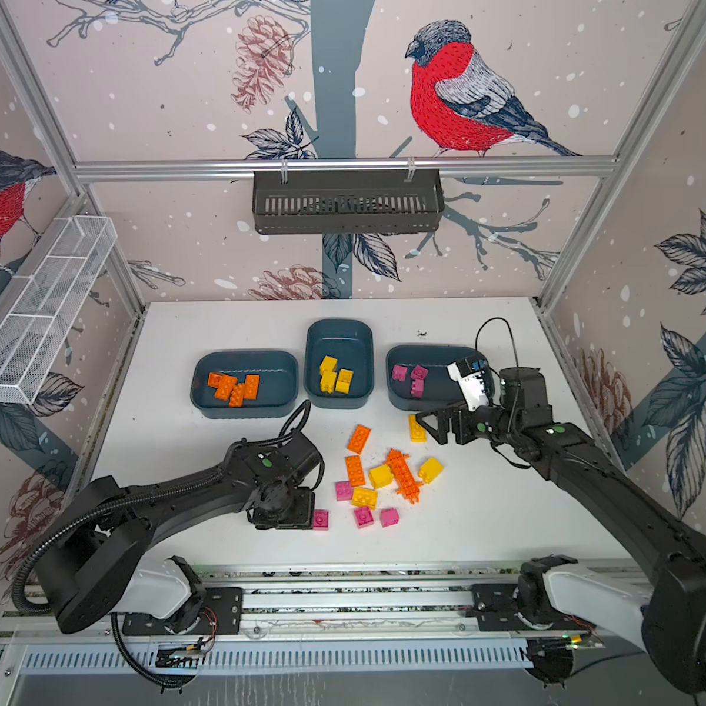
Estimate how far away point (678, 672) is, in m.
0.414
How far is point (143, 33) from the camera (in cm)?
79.2
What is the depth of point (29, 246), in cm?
86.1
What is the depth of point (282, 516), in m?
0.718
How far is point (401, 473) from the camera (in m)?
0.897
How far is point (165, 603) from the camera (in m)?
0.600
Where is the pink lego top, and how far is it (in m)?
(419, 373), 1.065 m
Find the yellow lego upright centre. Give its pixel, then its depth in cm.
(345, 377), 105.4 cm
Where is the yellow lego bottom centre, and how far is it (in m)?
(362, 498), 0.872 m
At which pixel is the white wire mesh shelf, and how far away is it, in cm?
(39, 303), 81.2 cm
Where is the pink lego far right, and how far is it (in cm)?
(390, 516), 84.0 cm
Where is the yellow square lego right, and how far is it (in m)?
(429, 470), 0.897 m
